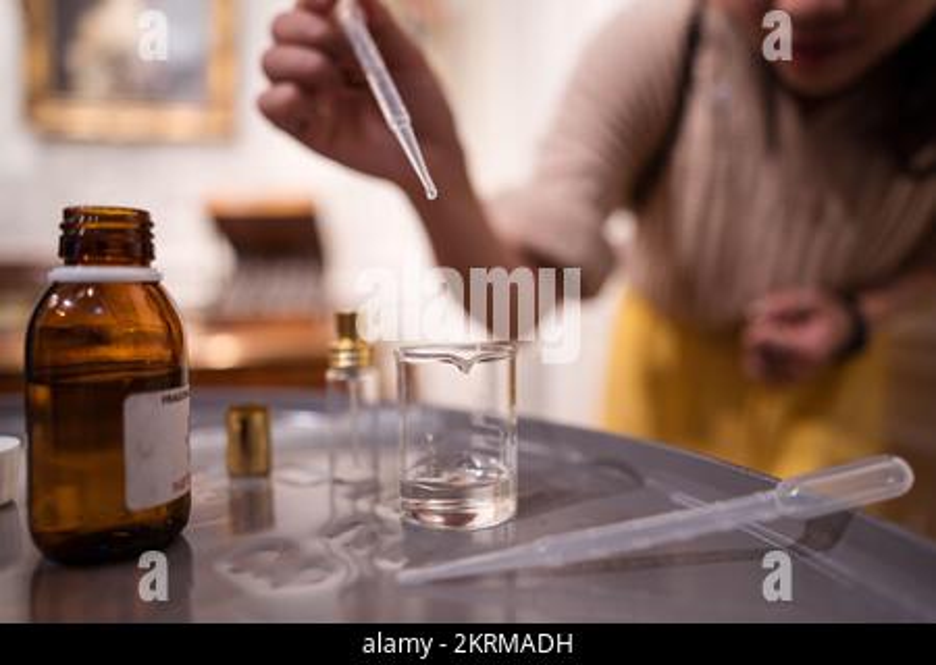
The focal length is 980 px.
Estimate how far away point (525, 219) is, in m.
0.49
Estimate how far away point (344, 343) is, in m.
0.36
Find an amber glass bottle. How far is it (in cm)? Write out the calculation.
Pixel: (105, 395)
Endpoints: (105, 208), (105, 557)
Apparent span = 557 - 208 = 349 px
Physical span ≈ 9.4 cm
Depth = focal length × physical span / apparent span = 980 × 9.4 / 349 = 26.4 cm
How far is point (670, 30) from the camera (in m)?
0.50
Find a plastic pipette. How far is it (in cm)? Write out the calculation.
Pixel: (693, 522)
Endpoints: (402, 580), (910, 472)
Apparent span = √((910 - 402)² + (580 - 472)²) = 519 px
Physical span ≈ 15.4 cm
Depth = focal length × physical span / apparent span = 980 × 15.4 / 519 = 29.1 cm
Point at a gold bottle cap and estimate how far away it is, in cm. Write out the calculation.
Pixel: (248, 441)
Endpoints: (248, 406), (248, 474)
Apparent span = 474 - 406 = 68 px
Physical span ≈ 2.4 cm
Depth = focal length × physical span / apparent span = 980 × 2.4 / 68 = 34.6 cm
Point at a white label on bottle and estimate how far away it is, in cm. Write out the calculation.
Pixel: (157, 447)
Endpoints: (150, 506), (161, 391)
Apparent span = √((161 - 150)² + (506 - 391)²) = 116 px
Physical span ≈ 3.1 cm
Depth = focal length × physical span / apparent span = 980 × 3.1 / 116 = 26.2 cm
